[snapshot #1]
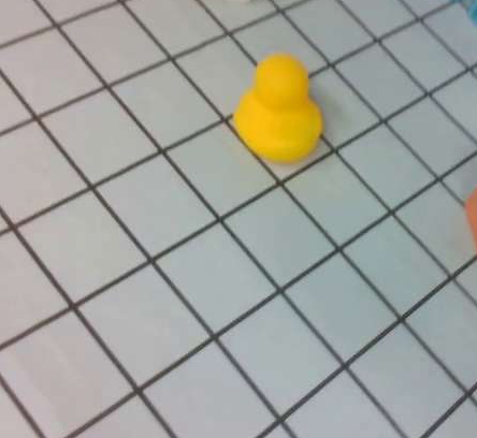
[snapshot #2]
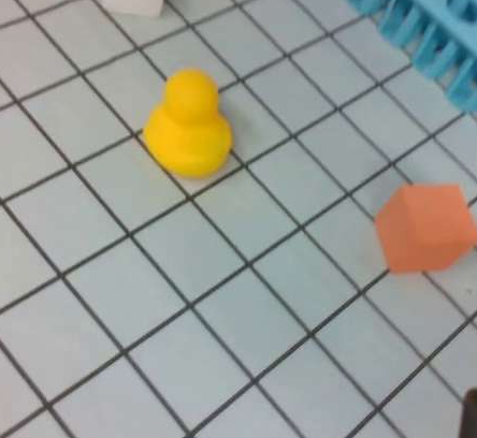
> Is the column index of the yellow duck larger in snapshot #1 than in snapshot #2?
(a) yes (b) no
a
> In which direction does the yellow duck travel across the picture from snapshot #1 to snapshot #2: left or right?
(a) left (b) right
a
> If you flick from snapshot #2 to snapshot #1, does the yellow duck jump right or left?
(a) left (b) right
b
